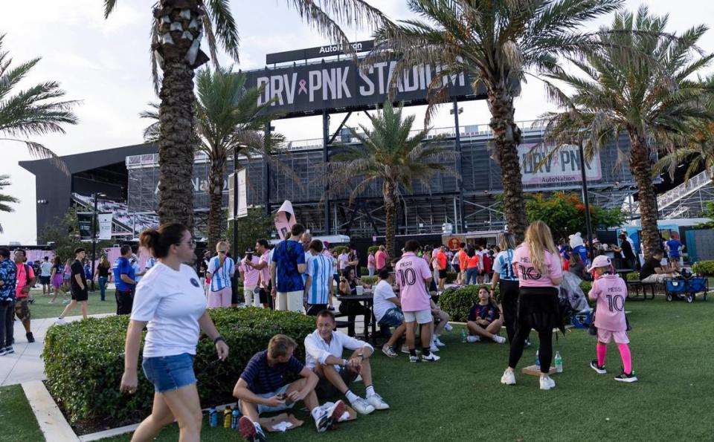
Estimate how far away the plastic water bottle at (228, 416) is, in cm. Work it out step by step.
Opposite edges: (228, 406), (226, 428)
Real size ≈ 19.5 cm
Apparent size = sqrt((228 - 226)^2 + (428 - 406)^2) = 22 px
Focal length ≈ 510 px
Distance = focal length * real size / apparent size = 510 * 19.5 / 22 = 452.0 cm
